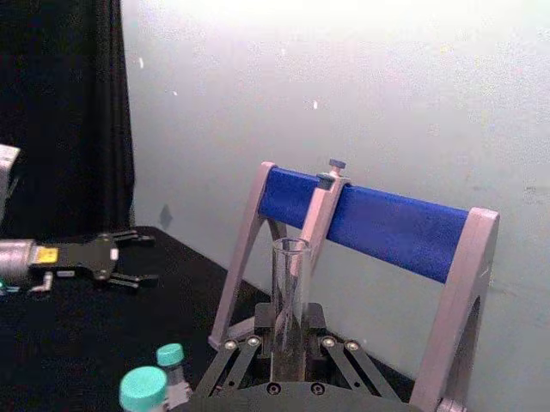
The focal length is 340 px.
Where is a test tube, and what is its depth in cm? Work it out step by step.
Position in the image: (293, 352)
Edge pixels: (274, 309), (306, 310)
Size in pixels = sqrt((306 - 274)^2 + (310 - 309)^2) = 32 px
Real size: about 1.4 cm
Depth = focal length * real size / size in pixels = 340 * 1.4 / 32 = 14.9 cm
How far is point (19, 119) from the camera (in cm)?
87.3
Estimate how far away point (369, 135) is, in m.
0.479
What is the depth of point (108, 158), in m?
1.008
